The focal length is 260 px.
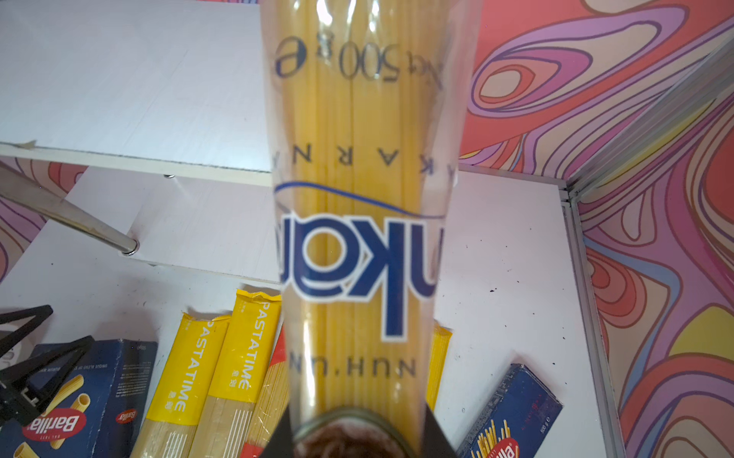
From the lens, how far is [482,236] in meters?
0.530

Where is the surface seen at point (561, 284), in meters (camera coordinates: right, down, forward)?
(0.398, 0.101, 0.485)

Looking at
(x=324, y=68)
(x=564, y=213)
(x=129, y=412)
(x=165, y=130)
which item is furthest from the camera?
(x=564, y=213)

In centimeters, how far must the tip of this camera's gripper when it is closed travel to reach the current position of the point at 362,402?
4.4

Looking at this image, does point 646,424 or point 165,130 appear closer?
point 165,130

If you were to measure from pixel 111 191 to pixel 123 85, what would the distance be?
528 mm

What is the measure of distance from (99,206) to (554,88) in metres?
0.953

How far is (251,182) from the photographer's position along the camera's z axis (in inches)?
7.18

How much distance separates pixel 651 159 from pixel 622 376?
1.180ft

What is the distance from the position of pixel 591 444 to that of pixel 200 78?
670 millimetres

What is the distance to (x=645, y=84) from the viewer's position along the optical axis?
1.363 feet

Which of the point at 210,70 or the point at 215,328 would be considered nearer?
the point at 210,70

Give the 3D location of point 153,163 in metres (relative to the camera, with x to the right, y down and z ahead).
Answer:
(-0.142, -0.044, 0.184)

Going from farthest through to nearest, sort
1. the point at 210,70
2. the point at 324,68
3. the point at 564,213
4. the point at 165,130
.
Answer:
the point at 564,213, the point at 210,70, the point at 165,130, the point at 324,68

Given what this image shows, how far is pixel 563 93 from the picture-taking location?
0.455 m

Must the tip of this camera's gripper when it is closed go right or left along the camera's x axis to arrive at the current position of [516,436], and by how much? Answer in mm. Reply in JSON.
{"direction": "right", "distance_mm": 234}

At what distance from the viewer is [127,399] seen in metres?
0.382

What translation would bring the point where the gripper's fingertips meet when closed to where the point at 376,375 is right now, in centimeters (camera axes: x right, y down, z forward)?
(0.6, -2.1, -4.0)

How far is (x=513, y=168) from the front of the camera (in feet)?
1.998

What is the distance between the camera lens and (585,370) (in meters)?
0.426

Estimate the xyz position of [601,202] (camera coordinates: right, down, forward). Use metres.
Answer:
(0.528, -0.052, 0.542)

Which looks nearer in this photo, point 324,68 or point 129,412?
point 324,68

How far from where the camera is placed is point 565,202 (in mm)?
587

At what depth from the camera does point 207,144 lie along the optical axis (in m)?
0.185

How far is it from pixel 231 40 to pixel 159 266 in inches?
17.97

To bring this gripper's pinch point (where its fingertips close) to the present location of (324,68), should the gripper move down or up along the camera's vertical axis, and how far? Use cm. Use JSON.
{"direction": "up", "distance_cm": 8.1}

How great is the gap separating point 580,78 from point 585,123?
10.0 centimetres
